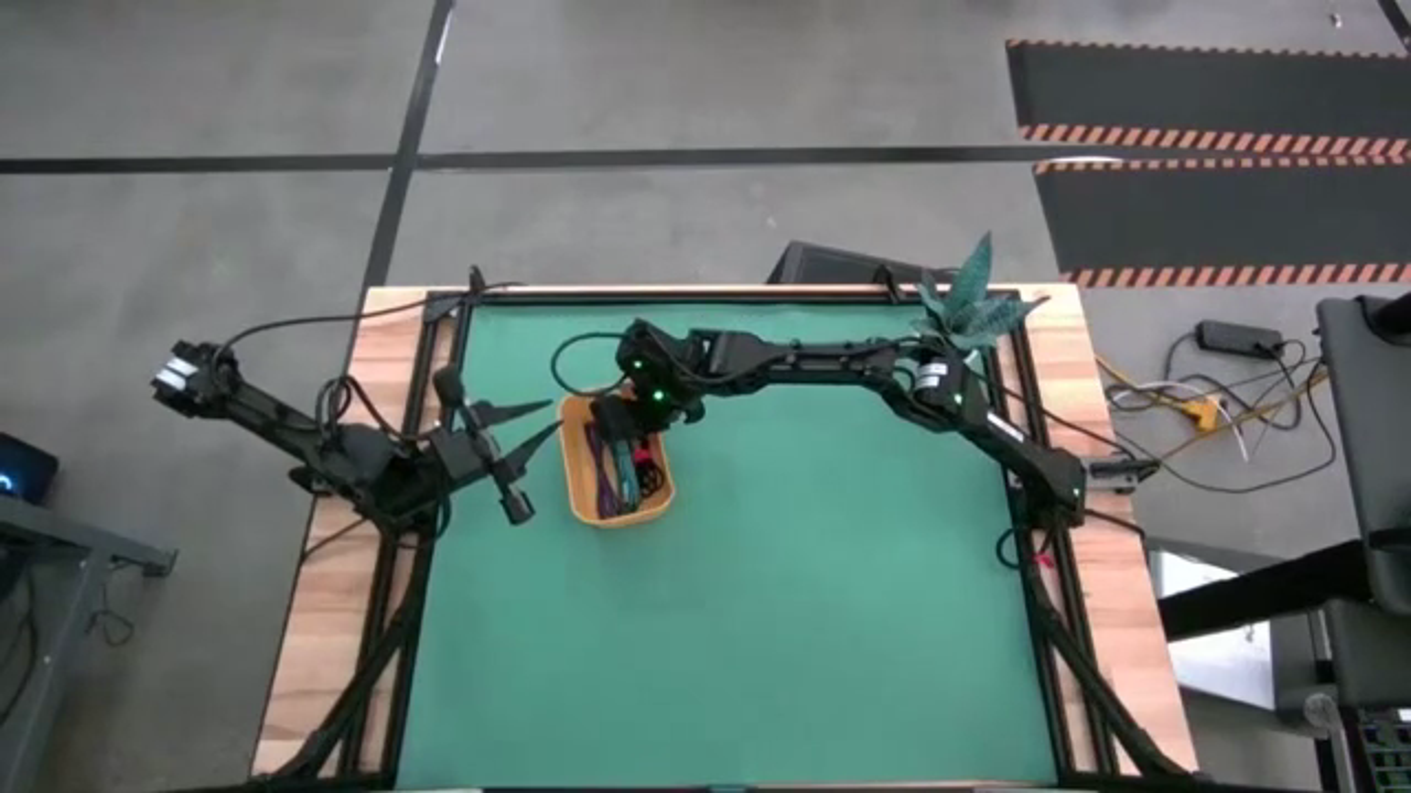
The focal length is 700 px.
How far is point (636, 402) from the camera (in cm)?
94.4
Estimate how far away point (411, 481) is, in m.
0.736
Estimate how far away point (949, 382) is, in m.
0.782
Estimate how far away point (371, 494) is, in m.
0.703
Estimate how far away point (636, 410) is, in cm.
93.2
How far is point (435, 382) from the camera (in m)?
0.742
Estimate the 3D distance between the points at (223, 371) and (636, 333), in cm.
46.0
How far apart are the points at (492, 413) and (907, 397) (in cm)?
45.0
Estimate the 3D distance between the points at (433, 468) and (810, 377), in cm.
42.4
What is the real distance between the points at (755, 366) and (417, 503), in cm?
39.9
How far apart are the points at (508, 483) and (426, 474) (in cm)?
8.4
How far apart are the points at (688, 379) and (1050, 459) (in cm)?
47.9
